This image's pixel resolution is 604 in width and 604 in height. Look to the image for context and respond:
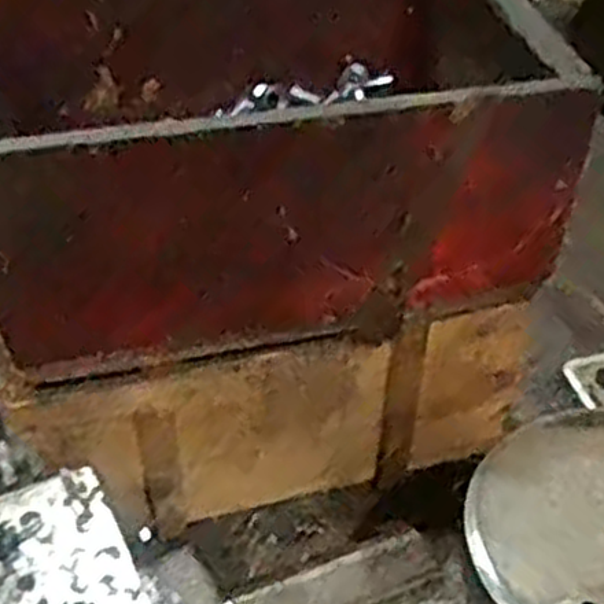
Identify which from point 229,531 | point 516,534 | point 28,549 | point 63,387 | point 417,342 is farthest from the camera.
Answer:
point 229,531

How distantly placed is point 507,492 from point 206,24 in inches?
15.44

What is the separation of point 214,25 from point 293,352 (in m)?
0.252

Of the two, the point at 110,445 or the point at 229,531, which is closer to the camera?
the point at 110,445

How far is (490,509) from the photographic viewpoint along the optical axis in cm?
54.4

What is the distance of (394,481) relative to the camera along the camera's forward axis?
2.429 ft

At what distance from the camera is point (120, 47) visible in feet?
2.335

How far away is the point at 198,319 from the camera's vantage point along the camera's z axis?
0.587 m

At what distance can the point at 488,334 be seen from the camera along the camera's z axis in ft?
2.193

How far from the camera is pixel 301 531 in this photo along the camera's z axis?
0.716 metres

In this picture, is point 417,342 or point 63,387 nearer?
point 63,387

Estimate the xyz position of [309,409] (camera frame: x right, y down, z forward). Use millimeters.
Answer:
(5, 74, 668)

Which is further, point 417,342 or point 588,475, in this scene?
point 417,342

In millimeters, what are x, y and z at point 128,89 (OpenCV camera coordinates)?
(-124, -150, 726)

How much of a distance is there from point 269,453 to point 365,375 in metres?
0.092

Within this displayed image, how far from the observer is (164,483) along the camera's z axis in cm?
66.6

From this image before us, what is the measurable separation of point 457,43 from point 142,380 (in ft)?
1.239

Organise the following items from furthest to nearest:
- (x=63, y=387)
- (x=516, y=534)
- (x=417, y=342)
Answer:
(x=417, y=342)
(x=63, y=387)
(x=516, y=534)

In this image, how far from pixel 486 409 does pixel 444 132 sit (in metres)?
0.258

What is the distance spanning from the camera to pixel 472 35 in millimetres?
782

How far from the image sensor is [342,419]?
683 millimetres

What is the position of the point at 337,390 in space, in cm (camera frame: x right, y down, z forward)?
(2.4, 6.0, 66.2)

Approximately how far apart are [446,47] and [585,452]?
1.177 ft
